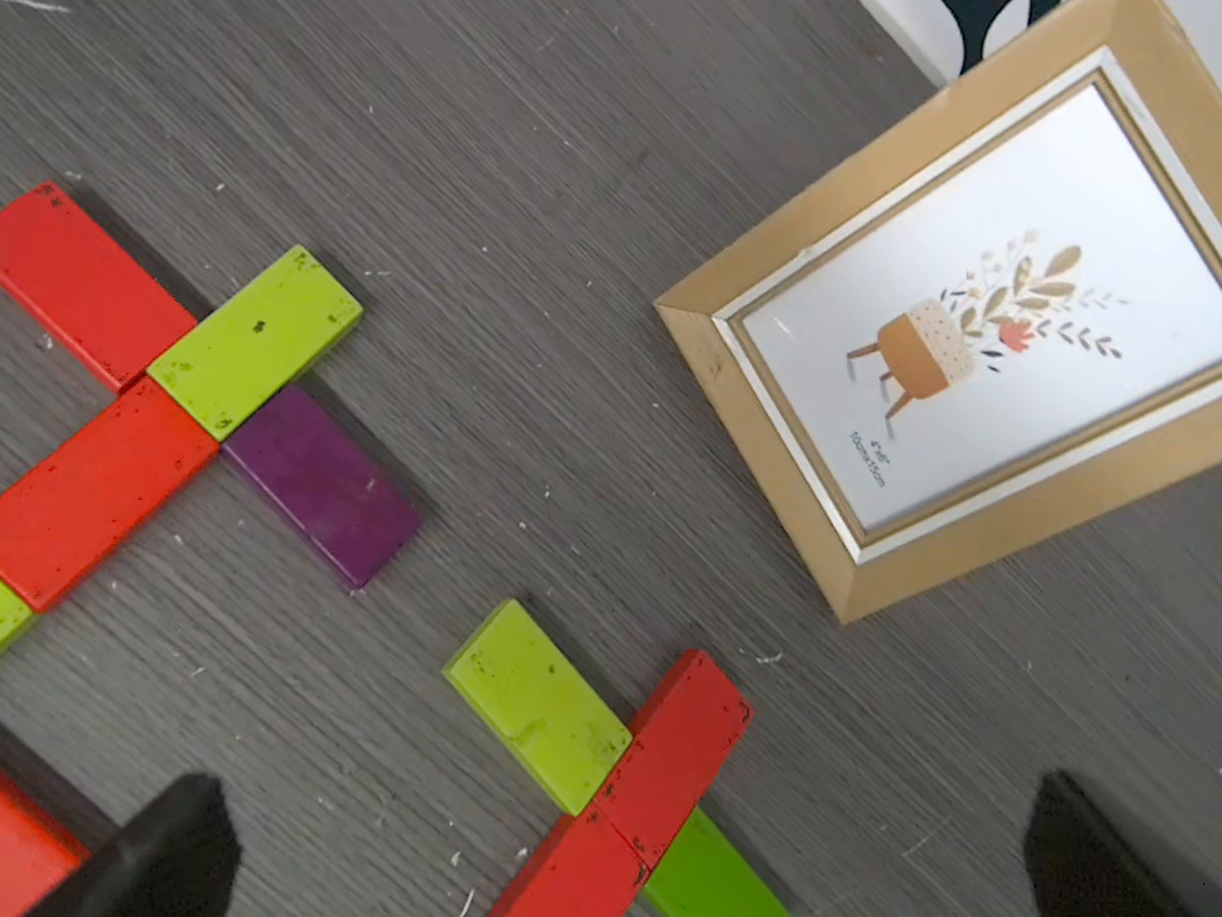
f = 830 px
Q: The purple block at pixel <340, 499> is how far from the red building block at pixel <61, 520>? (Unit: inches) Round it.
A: 3 inches
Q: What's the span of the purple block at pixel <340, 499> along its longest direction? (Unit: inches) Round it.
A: 2 inches
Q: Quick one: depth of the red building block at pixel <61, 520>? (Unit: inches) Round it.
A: 9 inches
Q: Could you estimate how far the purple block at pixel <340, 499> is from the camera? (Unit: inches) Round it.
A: 10 inches
